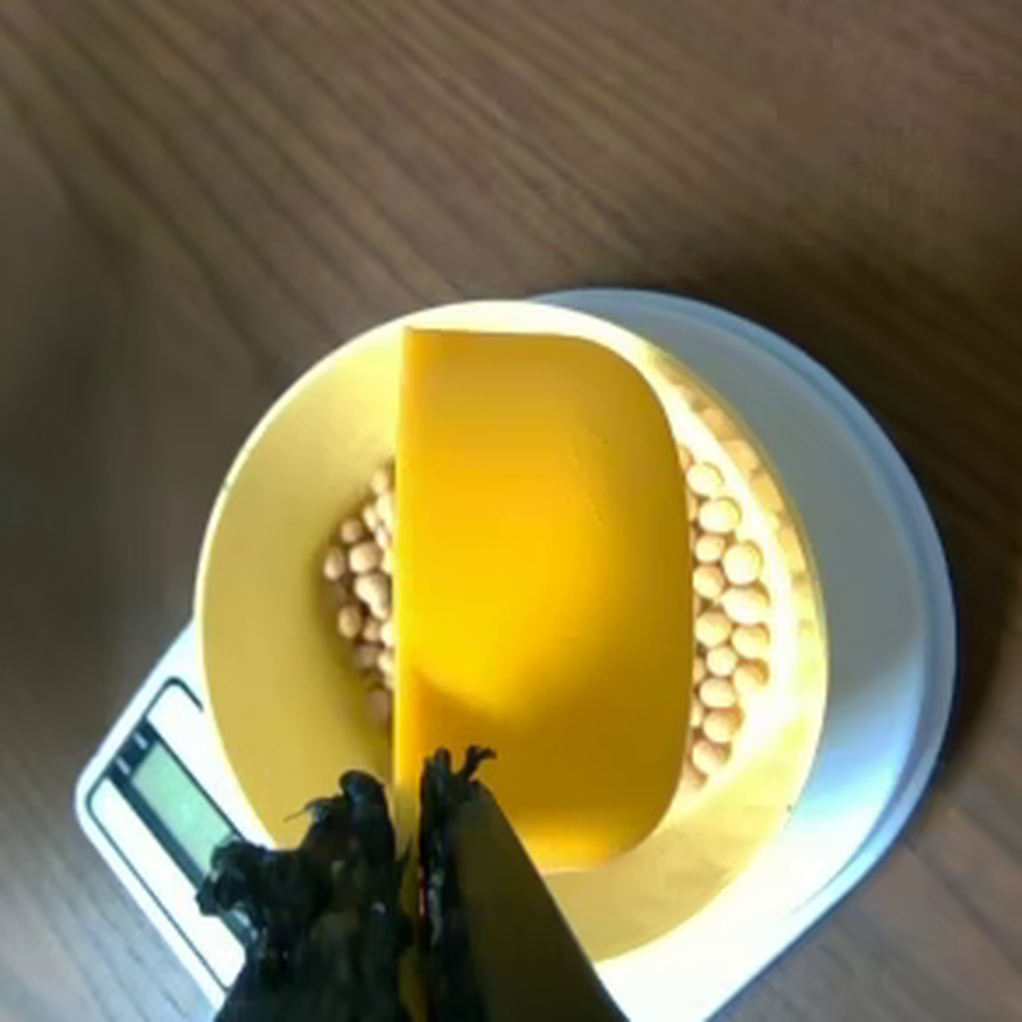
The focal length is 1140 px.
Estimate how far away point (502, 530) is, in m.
0.12
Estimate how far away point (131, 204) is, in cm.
34.1
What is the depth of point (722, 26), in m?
0.27
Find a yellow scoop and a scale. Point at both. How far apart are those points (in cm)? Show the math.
Yellow scoop: pixel (544, 607), depth ≈ 11.5 cm
Scale: pixel (162, 810), depth ≈ 30.6 cm
Offset in the image plane ≈ 10.7 cm
Depth offset = 30.6 - 11.5 = 19.1 cm
Straight-line distance = √(offset in the image plane² + depth offset²) = √(10.7² + 19.1²) = 21.9 cm
